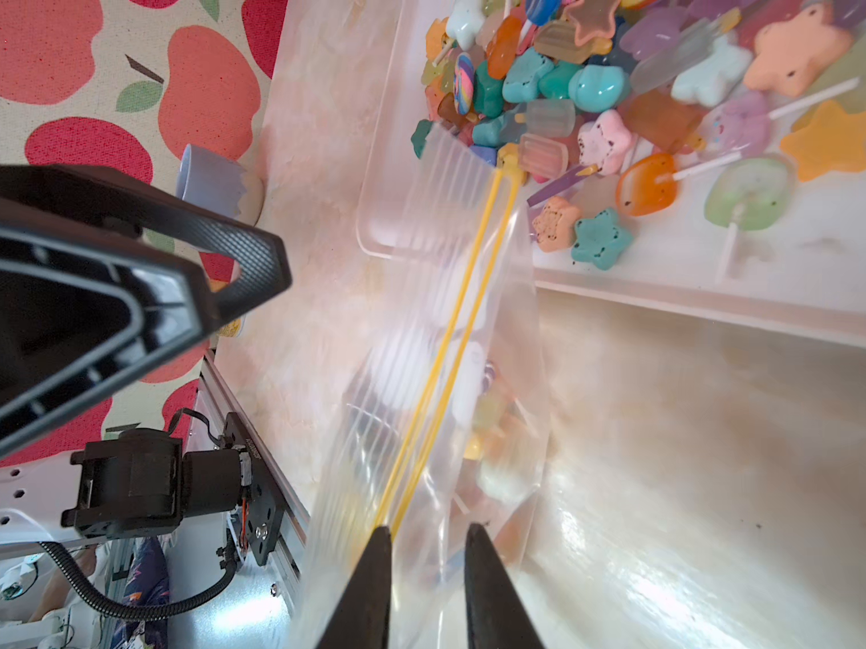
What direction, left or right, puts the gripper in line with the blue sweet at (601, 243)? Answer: Right
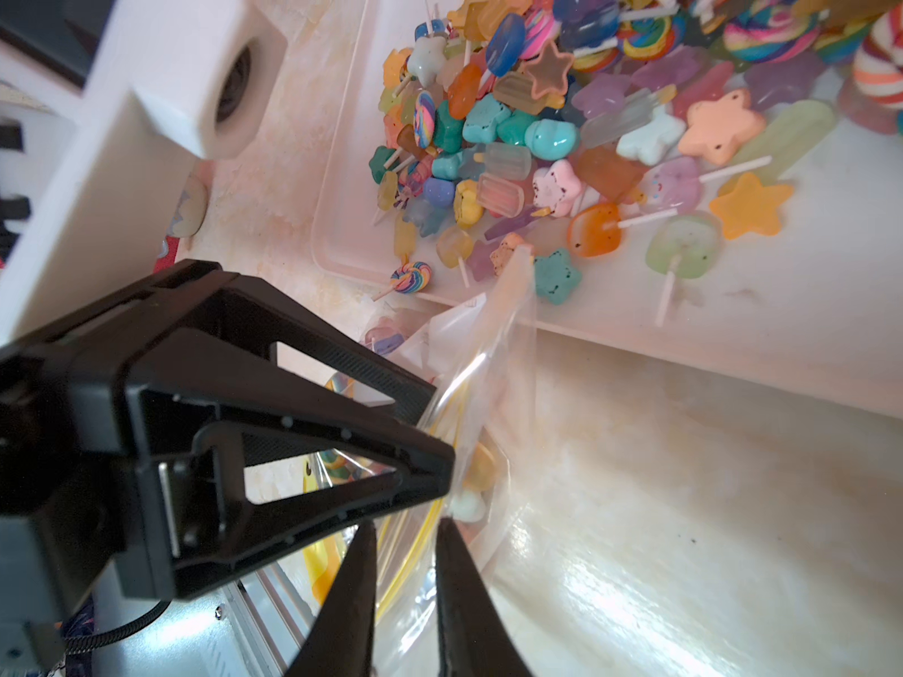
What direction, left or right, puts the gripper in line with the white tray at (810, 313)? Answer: Right
